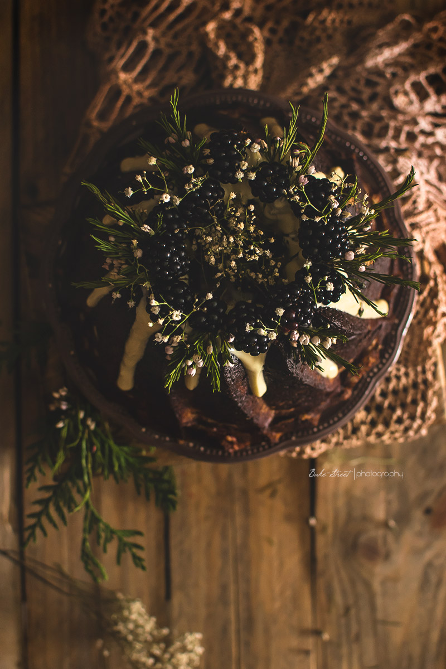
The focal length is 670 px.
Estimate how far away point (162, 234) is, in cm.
38.5
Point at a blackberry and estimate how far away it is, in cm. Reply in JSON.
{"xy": [165, 257], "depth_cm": 38.0}
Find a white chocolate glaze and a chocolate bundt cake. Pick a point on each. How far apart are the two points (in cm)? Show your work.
White chocolate glaze: at (135, 345), depth ~ 44.0 cm
Chocolate bundt cake: at (229, 275), depth ~ 40.6 cm
Difference in the image plane ~ 7.5 cm
Depth difference = 44.0 - 40.6 = 3.4 cm
Total distance = sqrt(difference in the image plane**2 + depth difference**2) = sqrt(7.5**2 + 3.4**2) = 8.2 cm
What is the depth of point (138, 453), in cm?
57.0
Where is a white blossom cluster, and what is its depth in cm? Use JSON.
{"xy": [238, 247], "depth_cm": 39.2}
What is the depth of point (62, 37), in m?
0.62
